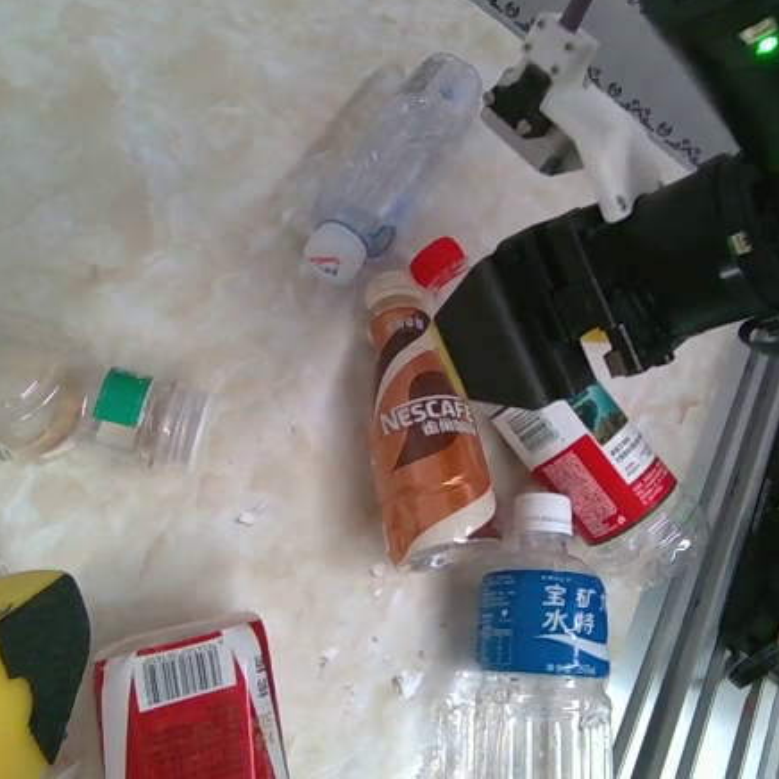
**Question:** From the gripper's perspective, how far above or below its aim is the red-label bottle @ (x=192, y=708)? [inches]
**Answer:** down by 6.2 in

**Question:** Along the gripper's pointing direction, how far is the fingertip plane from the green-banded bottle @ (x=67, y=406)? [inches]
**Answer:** about 9.0 in

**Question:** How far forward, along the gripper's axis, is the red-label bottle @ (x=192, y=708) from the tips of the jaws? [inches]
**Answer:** about 4.1 in

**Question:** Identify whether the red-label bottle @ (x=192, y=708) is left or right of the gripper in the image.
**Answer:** left

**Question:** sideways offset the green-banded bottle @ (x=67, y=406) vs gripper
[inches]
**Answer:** left by 7.1 in

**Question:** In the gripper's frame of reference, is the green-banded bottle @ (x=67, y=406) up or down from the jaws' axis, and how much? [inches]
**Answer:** down by 4.0 in

